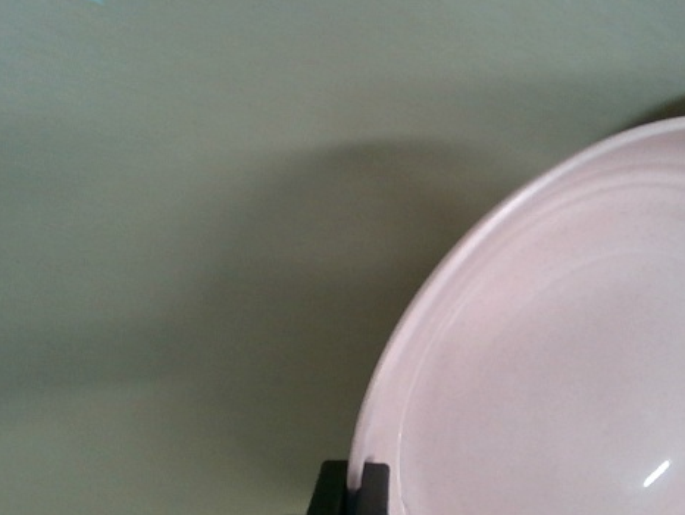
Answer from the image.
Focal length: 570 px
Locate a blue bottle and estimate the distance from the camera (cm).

I can't find the blue bottle in this picture.

Give me the range from the camera to the pink plate at <621, 383>.

~17.4 cm

Along the viewing direction, how far away is the surface at <650, 190>?

~15.0 cm

